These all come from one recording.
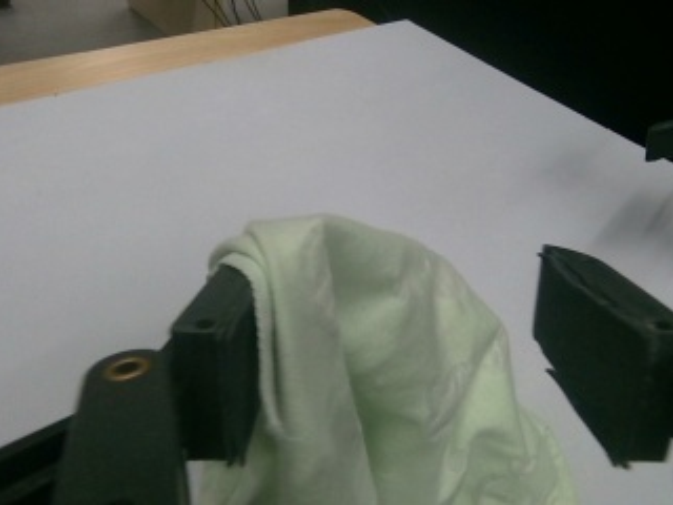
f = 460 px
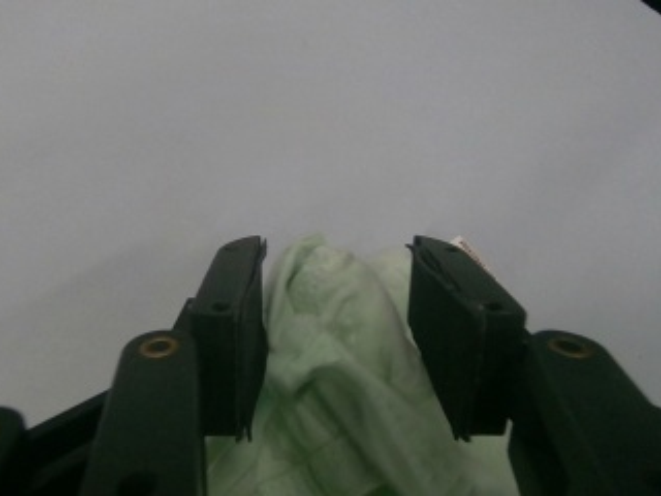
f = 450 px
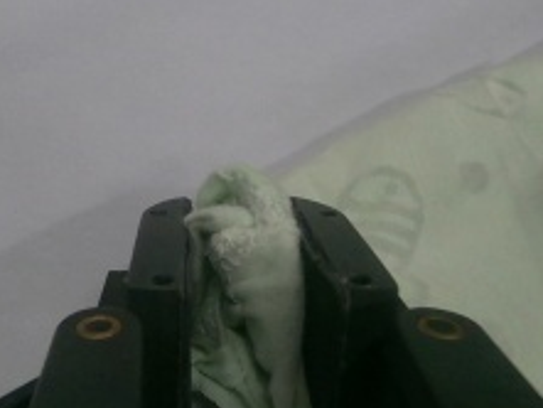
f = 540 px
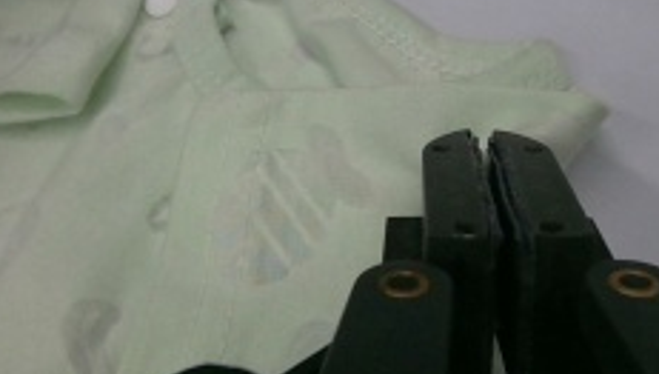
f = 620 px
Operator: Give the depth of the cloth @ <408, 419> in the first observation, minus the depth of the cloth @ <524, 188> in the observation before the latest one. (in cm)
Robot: 2.4 centimeters
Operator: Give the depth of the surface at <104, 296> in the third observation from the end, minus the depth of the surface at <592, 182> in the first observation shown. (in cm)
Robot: -24.0 centimeters
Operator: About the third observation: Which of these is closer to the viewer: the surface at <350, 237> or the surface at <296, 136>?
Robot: the surface at <350, 237>
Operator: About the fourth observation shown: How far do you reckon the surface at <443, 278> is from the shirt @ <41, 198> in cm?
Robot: roughly 8.3 centimeters
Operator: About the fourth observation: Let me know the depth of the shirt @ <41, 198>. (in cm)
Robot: roughly 12.1 centimeters
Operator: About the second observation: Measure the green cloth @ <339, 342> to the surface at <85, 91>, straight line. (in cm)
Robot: roughly 12.8 centimeters
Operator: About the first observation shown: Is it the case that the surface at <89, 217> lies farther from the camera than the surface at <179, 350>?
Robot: yep
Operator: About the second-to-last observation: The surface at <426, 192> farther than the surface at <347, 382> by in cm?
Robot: roughly 3.8 centimeters
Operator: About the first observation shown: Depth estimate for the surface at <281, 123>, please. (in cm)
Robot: roughly 35.3 centimeters
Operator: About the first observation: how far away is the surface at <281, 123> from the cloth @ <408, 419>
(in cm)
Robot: roughly 26.5 centimeters
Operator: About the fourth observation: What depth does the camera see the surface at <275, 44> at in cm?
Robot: roughly 13.5 centimeters
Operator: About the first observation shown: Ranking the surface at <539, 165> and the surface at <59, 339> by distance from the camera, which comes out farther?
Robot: the surface at <539, 165>
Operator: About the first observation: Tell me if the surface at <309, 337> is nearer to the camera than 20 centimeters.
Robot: yep
